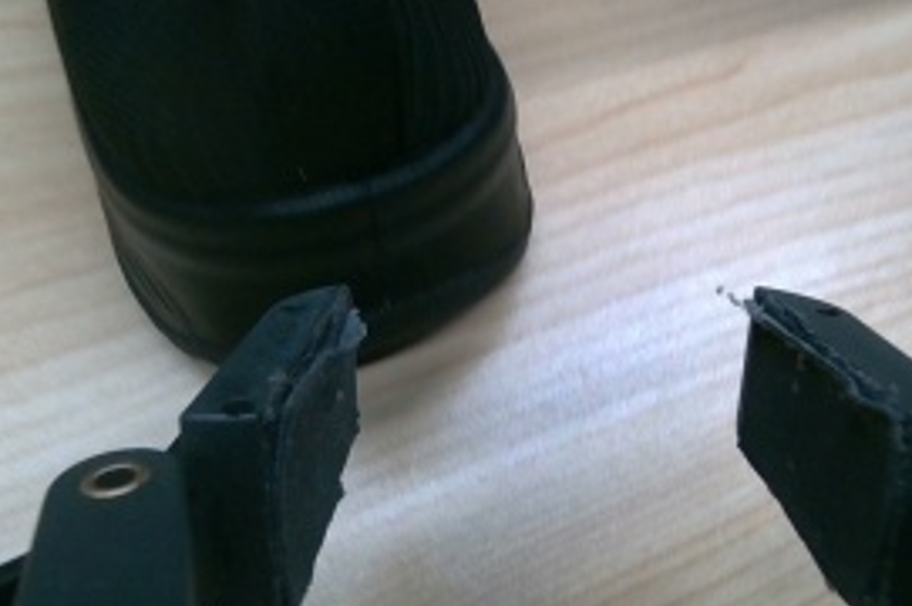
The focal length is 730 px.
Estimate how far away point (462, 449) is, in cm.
13.7
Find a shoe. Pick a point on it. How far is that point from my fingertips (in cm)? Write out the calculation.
Where the fingertips would meet: at (543, 348), depth ≈ 11.4 cm
Shoe: at (291, 89), depth ≈ 10.6 cm
Forward = object depth − fingertip depth = 10.6 − 11.4 = -0.8 cm
Right of the fingertips ≈ -3.7 cm
Down from the fingertips ≈ -3.8 cm
Total distance = √(forward² + right² + down²) = √((-0.8)² + (-3.7)² + (-3.8)²) = 5.4 cm
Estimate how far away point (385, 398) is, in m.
0.14
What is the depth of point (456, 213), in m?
0.13
